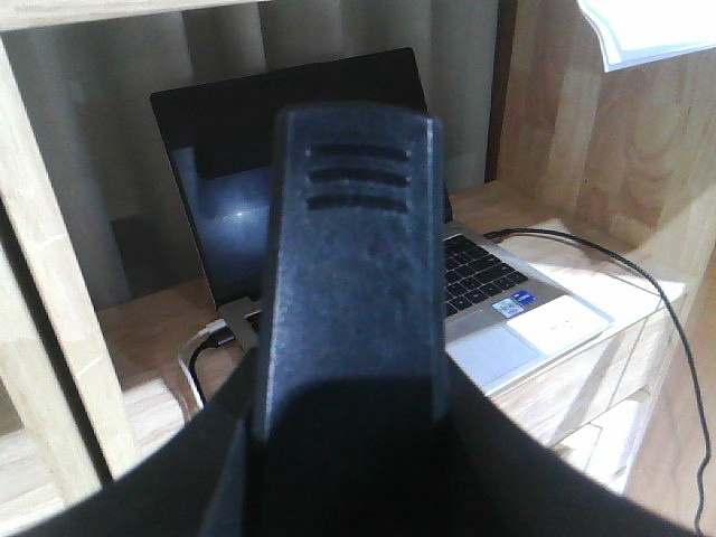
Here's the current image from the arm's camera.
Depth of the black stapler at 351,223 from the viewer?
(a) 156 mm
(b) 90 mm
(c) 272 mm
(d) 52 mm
b
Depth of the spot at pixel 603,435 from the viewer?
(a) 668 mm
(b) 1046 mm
a
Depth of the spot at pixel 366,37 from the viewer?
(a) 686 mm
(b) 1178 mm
a
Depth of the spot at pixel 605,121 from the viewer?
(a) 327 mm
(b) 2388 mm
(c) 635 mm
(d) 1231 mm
c
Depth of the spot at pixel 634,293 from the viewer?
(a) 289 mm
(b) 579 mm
b
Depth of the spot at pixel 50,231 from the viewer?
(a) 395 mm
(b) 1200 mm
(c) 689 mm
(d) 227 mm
d
